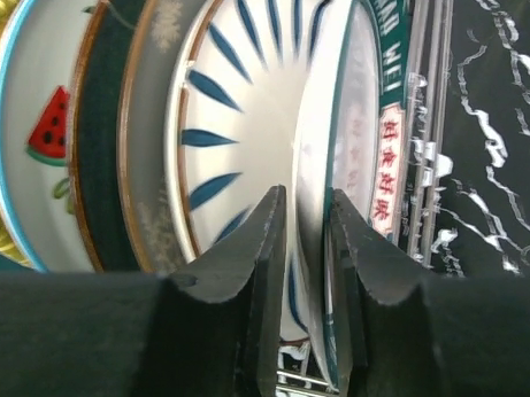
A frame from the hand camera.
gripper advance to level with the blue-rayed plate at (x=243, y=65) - 87 millimeters
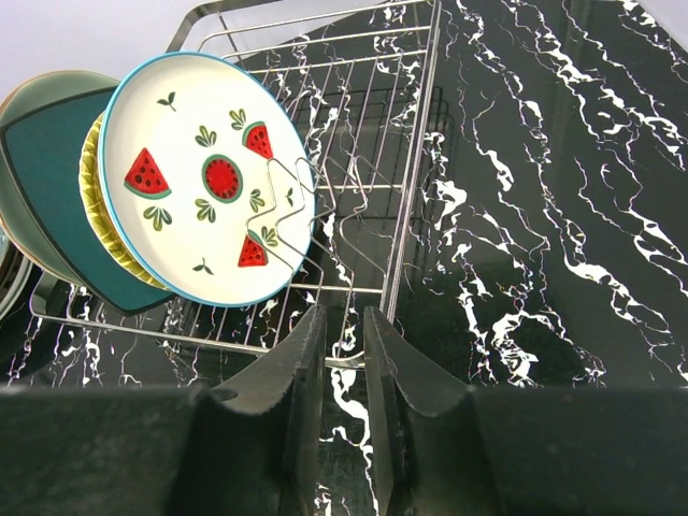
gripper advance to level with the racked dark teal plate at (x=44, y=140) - 199 millimeters
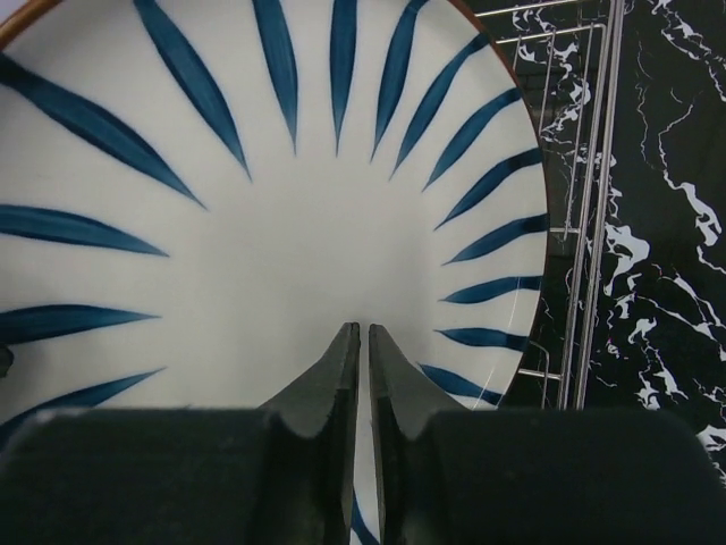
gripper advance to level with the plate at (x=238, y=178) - 19 millimeters
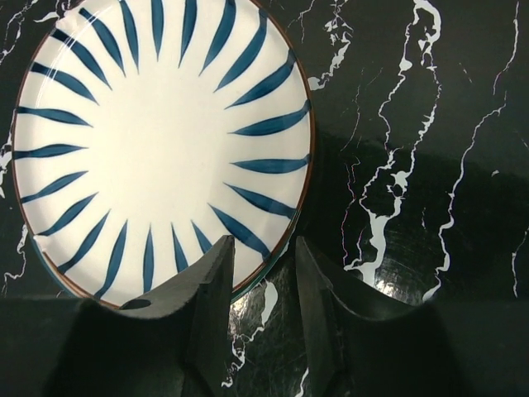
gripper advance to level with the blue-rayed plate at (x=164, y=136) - 79 millimeters
